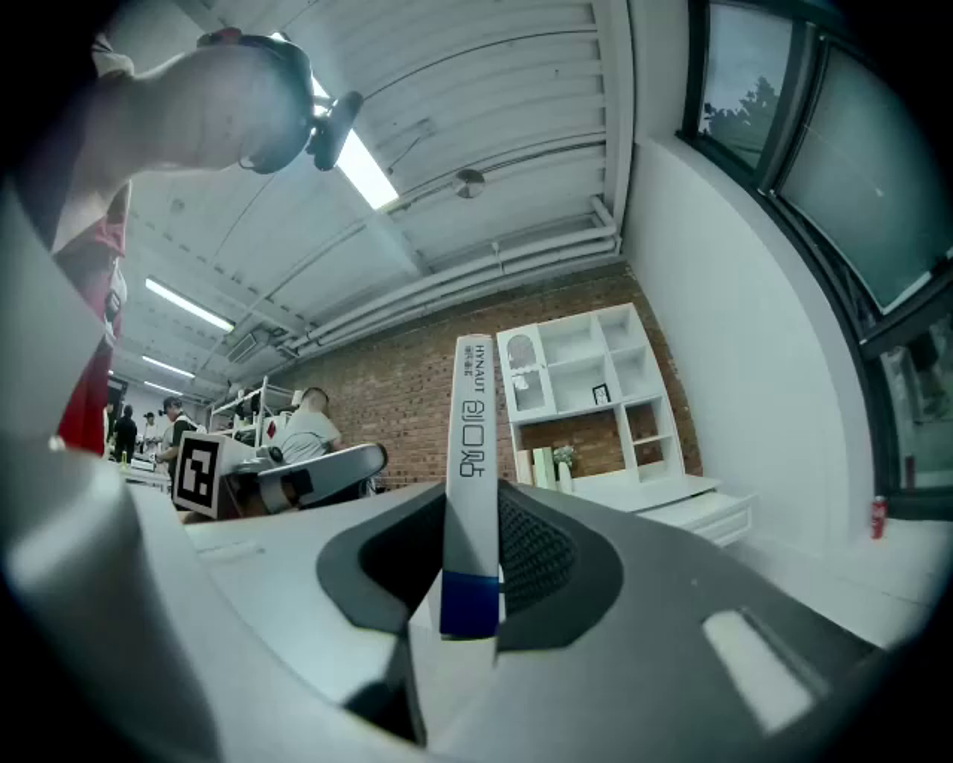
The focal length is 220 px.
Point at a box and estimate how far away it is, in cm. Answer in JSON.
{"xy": [472, 449], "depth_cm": 10.3}
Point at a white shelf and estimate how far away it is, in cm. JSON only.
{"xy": [588, 395], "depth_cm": 152.0}
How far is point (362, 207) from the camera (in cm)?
130.2
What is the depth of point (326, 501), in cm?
15.9
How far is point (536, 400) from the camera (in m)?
1.396
